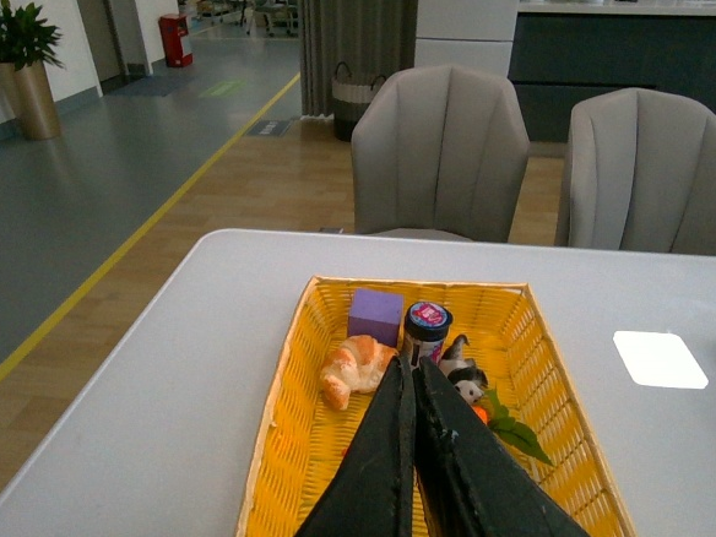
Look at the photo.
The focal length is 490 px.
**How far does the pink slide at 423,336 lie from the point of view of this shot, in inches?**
not found

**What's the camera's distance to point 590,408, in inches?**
20.4 inches

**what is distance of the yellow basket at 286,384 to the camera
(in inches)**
18.1 inches

